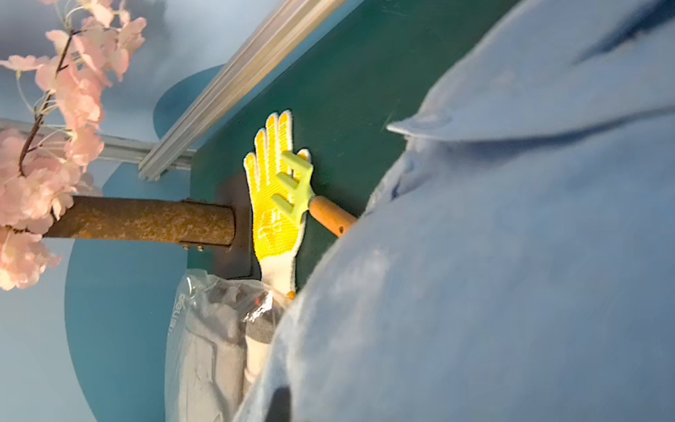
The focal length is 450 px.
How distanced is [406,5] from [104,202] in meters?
0.44

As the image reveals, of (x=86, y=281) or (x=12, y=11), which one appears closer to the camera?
(x=12, y=11)

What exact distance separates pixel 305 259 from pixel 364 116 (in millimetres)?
162

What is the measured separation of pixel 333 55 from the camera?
49.3 cm

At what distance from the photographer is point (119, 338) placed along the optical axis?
827 millimetres

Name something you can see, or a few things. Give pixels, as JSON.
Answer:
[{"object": "light blue shirt", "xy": [629, 306]}]

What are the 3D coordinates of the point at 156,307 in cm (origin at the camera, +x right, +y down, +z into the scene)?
(-36.1, 17.7, 87.4)

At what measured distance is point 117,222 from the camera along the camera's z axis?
57.7cm

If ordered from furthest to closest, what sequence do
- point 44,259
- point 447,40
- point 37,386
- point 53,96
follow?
point 37,386, point 44,259, point 53,96, point 447,40

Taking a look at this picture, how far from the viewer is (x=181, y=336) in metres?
0.64

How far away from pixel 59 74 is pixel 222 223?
1.002 ft

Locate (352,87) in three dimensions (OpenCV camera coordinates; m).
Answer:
(0.013, -0.119, 0.458)

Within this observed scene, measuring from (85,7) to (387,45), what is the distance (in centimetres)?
29.9

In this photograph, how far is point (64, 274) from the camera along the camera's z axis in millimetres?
789

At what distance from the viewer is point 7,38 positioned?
19.15 inches

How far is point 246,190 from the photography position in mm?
648

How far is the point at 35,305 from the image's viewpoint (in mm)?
755

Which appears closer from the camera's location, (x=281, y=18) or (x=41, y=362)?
(x=281, y=18)
